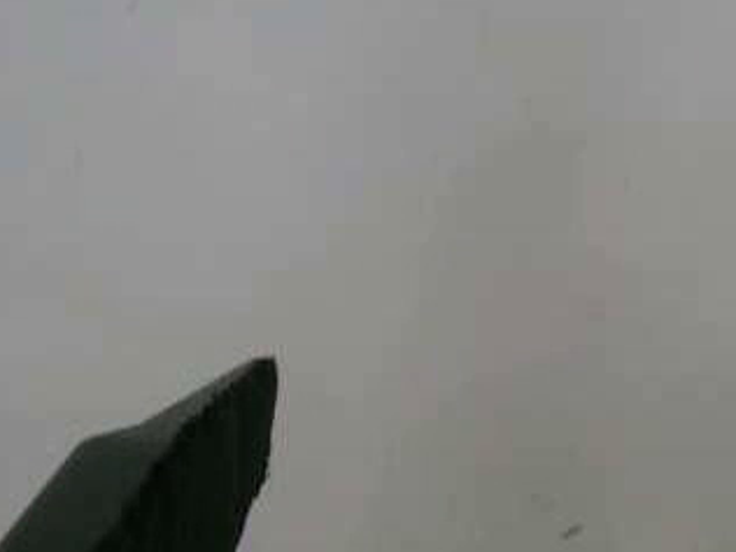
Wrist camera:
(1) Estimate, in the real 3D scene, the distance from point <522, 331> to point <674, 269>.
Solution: My estimate is 3.1 inches.
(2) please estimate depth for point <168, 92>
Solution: Maybe 14.9 inches.
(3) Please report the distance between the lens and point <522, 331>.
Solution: About 14.5 inches from the camera.
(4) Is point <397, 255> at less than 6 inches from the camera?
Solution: No
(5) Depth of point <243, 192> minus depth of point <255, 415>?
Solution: 9.9 inches more distance.
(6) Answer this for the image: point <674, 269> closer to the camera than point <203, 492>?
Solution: No
